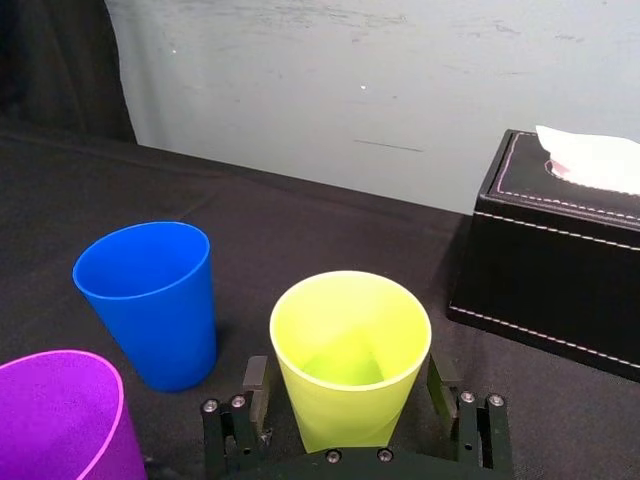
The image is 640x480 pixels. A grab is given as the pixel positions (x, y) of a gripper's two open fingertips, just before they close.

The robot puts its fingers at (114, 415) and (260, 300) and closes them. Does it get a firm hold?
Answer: No

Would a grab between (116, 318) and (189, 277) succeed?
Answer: No

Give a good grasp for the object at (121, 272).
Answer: [[70, 329], [235, 274]]

